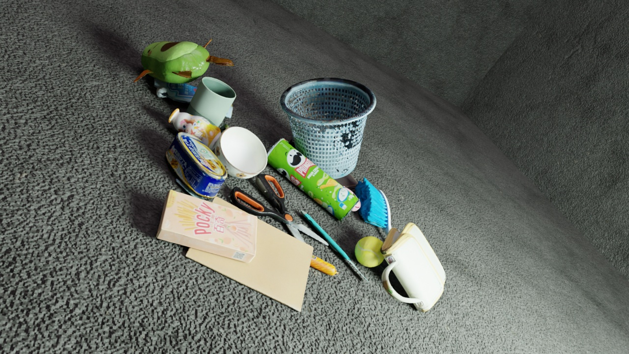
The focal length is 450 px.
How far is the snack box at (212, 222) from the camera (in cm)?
73.6
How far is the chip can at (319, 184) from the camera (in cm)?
105.9
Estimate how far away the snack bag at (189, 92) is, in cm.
110.0
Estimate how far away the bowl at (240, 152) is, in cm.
94.5
